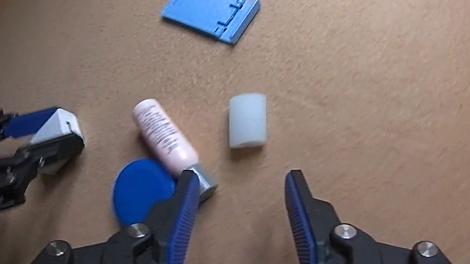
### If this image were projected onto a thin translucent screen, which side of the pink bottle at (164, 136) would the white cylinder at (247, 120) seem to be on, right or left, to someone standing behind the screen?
left

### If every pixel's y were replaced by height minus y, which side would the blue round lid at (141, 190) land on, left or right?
left

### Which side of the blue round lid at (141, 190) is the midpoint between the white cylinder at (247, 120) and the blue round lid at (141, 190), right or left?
right

